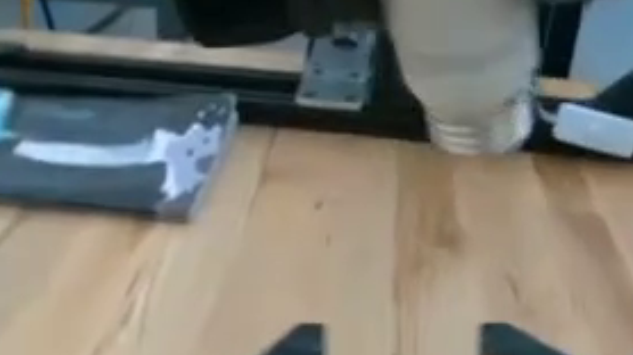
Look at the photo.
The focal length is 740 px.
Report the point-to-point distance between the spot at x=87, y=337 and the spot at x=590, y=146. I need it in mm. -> 366 mm
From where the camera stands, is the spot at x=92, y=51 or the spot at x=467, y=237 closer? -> the spot at x=467, y=237
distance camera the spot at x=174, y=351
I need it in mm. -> 331 mm
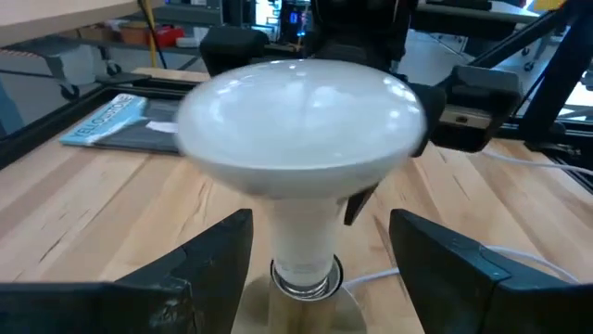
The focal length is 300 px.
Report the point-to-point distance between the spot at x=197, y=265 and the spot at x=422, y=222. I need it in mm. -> 65 mm
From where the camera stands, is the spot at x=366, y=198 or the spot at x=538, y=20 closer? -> the spot at x=366, y=198
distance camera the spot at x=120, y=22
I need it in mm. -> 1936 mm
